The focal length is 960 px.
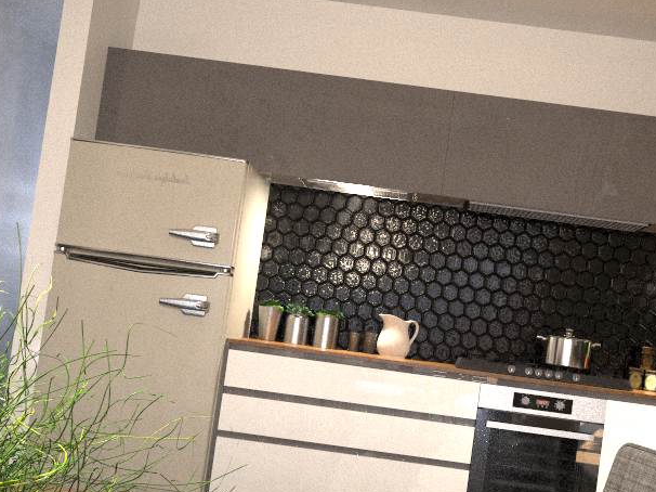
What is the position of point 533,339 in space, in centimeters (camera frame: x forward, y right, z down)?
(494, 107, 49)

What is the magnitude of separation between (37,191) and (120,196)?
0.43 meters

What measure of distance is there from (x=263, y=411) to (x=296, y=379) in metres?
0.21

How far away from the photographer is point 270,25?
5.24 meters

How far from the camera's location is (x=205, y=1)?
5.28 m

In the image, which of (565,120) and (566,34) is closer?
(565,120)

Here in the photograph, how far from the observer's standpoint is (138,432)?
14.4 feet

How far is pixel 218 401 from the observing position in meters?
4.47

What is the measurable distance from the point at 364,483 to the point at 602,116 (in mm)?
2122

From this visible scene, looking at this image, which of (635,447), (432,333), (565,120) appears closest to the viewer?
(635,447)

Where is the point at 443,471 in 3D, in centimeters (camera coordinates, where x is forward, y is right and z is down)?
(434, 53, 104)

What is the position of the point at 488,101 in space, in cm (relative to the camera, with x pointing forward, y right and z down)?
(473, 80, -71)

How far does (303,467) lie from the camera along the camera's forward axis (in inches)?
173

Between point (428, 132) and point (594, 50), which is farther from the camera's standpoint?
point (594, 50)

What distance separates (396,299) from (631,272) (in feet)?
4.07

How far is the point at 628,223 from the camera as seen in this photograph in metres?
4.66

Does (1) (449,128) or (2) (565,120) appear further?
(1) (449,128)

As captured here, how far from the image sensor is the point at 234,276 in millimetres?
4500

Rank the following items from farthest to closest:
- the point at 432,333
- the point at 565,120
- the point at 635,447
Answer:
1. the point at 432,333
2. the point at 565,120
3. the point at 635,447

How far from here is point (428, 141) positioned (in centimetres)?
474

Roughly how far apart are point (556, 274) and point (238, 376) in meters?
1.75

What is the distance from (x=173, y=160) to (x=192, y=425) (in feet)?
3.96

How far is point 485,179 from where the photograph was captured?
15.4ft
